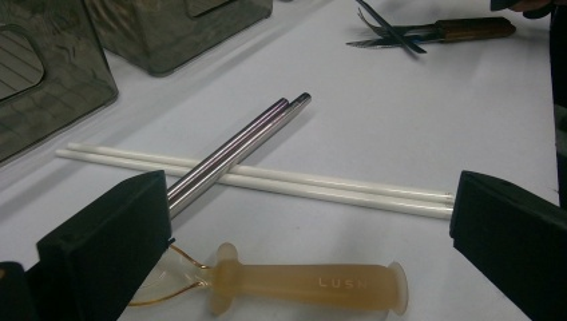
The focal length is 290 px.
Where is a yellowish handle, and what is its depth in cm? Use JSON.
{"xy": [355, 286], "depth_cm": 11.9}
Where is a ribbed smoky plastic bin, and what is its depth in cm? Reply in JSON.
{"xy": [158, 32], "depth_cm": 18.8}
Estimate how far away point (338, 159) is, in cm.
18.0
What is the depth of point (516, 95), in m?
0.251
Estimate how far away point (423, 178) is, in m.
0.178
